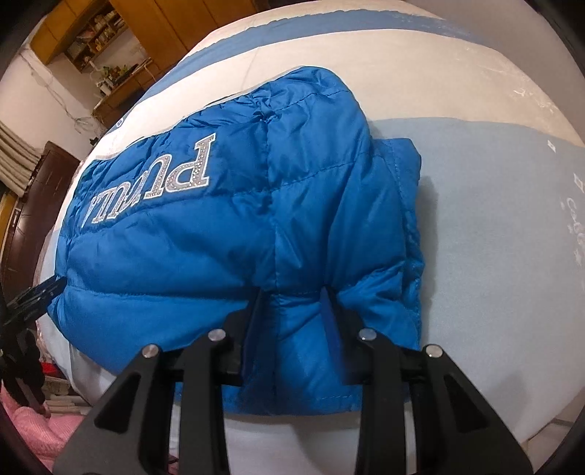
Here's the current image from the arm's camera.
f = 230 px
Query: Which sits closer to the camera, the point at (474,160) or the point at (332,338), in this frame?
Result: The point at (332,338) is nearer.
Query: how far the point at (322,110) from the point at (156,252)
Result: About 14.8 cm.
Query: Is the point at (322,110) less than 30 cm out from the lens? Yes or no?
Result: yes
